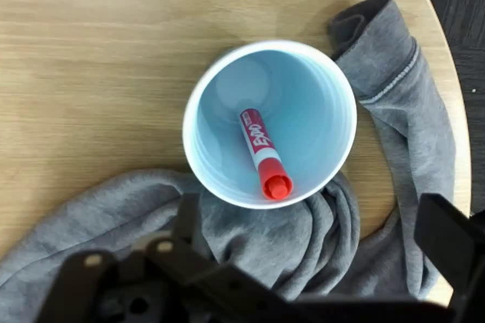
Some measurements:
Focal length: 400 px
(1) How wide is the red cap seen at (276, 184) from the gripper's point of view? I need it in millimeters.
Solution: ~16 millimeters
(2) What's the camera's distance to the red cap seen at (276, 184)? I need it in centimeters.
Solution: ~22.7 centimeters
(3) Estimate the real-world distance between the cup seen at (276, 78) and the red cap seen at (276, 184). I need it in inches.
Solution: ~4.4 inches
